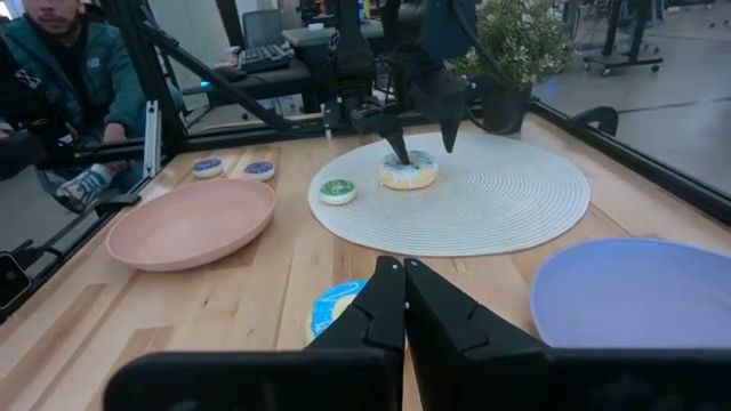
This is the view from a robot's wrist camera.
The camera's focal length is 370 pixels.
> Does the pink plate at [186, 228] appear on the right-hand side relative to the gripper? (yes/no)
no
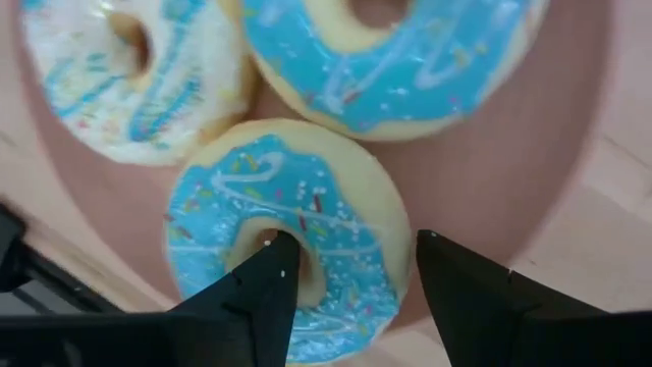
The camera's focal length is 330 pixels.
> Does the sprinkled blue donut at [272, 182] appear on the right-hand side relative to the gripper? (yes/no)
no
